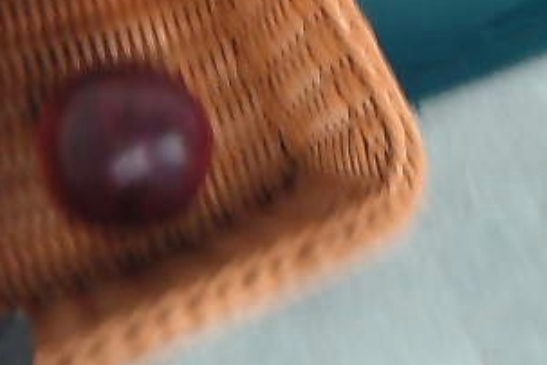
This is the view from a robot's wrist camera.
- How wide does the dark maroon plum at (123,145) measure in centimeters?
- 5.5 centimetres
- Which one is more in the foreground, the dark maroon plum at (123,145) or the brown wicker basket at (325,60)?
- the dark maroon plum
